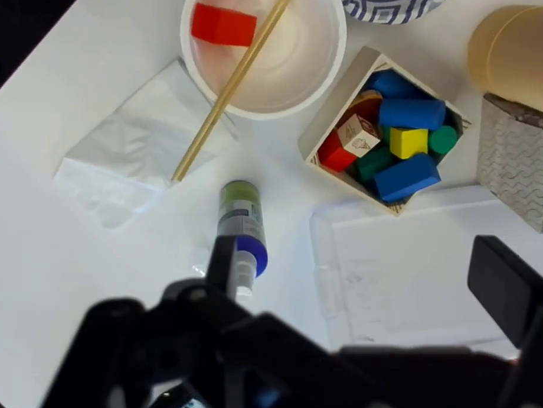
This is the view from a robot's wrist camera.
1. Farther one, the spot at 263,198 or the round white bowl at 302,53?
The spot at 263,198, by depth.
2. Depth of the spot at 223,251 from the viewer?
Close to 14.3 cm.
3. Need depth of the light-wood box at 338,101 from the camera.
The light-wood box at 338,101 sits about 45.5 cm away.
